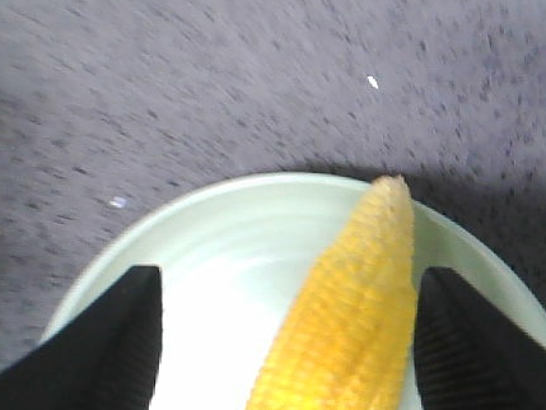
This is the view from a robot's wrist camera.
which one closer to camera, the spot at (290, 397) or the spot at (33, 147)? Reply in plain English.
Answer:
Between the spot at (290, 397) and the spot at (33, 147), the one more in the foreground is the spot at (290, 397).
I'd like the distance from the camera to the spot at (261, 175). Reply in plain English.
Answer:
The spot at (261, 175) sits 26.4 cm from the camera.
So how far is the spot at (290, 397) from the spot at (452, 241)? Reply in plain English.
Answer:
Going straight from the spot at (290, 397) to the spot at (452, 241) covers 7.8 cm.
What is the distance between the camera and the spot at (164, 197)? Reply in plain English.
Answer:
The distance between the lens and the spot at (164, 197) is 27.1 cm.
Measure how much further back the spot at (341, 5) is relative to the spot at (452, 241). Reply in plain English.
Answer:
Along the optical axis, the spot at (341, 5) is offset behind the spot at (452, 241) by 4.5 cm.
